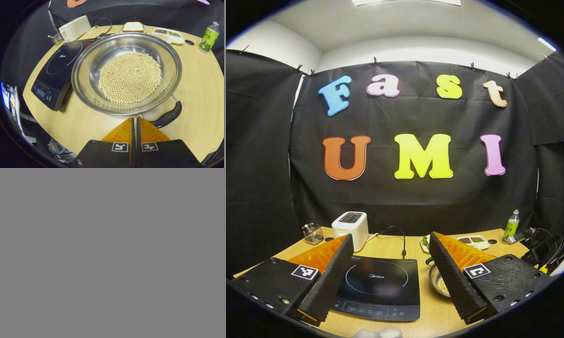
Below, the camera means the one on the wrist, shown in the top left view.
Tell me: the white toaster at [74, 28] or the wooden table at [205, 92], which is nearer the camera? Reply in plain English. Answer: Comparing the white toaster at [74, 28] with the wooden table at [205, 92], the nearer to the camera is the wooden table.
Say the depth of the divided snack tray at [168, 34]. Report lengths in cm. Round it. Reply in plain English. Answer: The z-distance from the camera to the divided snack tray at [168, 34] is 32 centimeters.
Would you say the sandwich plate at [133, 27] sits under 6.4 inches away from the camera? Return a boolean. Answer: false
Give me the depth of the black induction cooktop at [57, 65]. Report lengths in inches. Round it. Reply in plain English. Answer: Measured from the camera, the black induction cooktop at [57, 65] is 12 inches away.
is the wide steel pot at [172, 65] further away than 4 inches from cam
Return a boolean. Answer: true
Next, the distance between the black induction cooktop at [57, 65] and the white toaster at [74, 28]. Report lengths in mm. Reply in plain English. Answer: Straight-line distance, the black induction cooktop at [57, 65] to the white toaster at [74, 28]: 344 millimeters.
